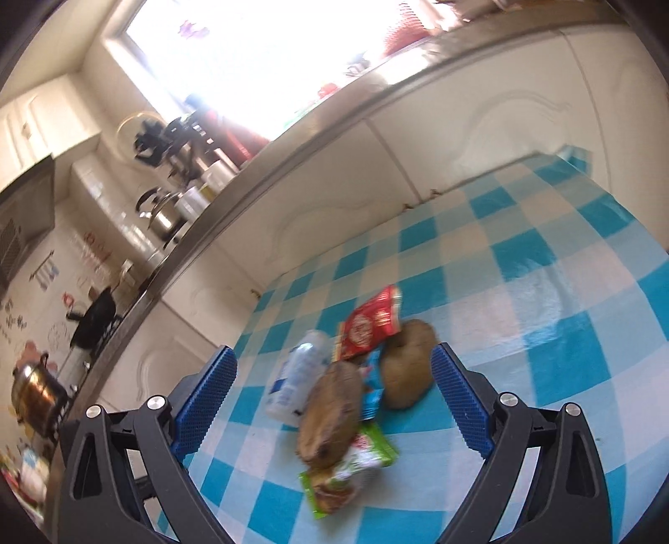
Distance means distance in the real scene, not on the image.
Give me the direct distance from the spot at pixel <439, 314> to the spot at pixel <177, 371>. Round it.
about 83 cm
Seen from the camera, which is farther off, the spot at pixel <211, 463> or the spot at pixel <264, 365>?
the spot at pixel <264, 365>
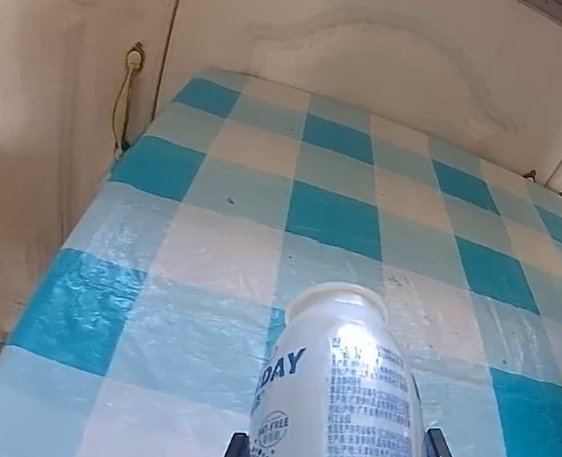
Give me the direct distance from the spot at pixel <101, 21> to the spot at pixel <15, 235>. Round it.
about 30 cm
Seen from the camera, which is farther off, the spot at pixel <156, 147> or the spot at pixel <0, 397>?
the spot at pixel <156, 147>
